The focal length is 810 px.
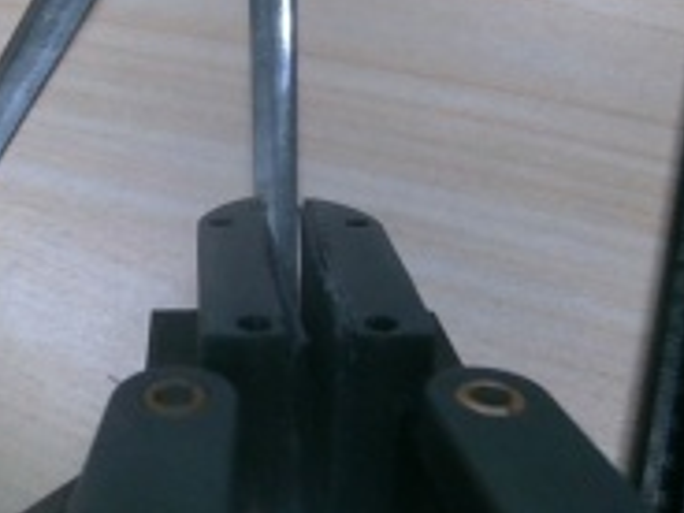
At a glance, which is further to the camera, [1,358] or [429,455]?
[1,358]

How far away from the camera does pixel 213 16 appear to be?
0.443 ft

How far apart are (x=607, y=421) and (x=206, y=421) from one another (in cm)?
6.9

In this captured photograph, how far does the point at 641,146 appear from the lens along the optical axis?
13.4 centimetres

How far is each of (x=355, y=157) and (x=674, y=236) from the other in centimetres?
4.8

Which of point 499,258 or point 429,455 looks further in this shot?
point 499,258

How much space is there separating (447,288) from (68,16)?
0.077 metres

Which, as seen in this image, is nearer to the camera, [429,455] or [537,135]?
[429,455]

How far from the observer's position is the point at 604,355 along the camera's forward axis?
119 mm

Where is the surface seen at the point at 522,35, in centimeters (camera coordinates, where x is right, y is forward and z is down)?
(3.0, 14.1, -3.7)

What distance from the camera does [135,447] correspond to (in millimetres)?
61

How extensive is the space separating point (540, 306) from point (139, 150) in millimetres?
64

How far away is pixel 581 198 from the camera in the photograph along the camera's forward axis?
12.9cm

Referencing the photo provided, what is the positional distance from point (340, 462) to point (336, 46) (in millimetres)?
79

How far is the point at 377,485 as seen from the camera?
79 millimetres

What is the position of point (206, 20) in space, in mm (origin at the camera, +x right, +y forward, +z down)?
(-23, 135, -41)

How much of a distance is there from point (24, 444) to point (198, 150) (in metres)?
0.051

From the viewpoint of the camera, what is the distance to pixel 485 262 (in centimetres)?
12.3

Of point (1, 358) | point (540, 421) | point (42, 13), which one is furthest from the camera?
point (42, 13)

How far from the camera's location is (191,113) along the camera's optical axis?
12.8 centimetres

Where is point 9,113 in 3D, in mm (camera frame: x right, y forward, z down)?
(-54, 124, -23)

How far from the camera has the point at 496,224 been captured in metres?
0.126

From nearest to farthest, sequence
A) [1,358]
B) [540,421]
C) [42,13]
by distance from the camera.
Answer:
[540,421] → [1,358] → [42,13]
